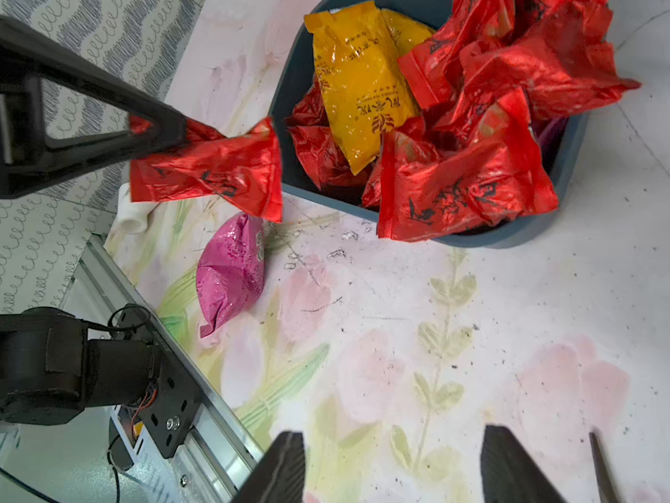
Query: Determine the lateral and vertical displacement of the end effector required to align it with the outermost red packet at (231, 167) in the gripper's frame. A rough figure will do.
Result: 9 cm left and 2 cm up
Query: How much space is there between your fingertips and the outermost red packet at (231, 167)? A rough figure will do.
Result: 16 cm
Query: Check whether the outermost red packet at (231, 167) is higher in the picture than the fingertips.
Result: yes
